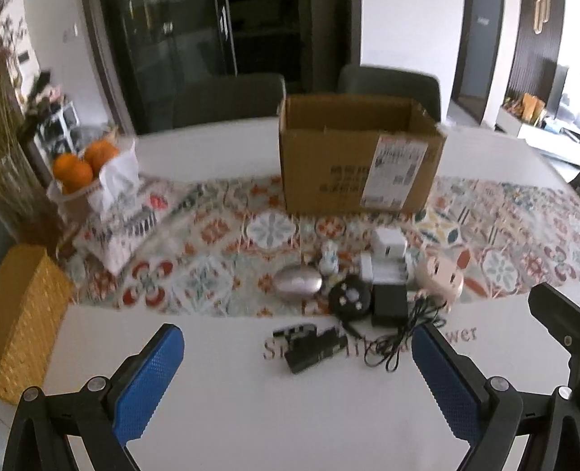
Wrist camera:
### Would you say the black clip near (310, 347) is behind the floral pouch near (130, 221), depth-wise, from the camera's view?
no

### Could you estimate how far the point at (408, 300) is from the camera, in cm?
approximately 32.4cm

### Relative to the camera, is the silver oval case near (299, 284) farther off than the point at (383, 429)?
yes

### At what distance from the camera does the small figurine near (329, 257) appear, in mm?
approximately 360mm

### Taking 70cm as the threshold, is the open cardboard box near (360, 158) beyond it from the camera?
no

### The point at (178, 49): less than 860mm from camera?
no

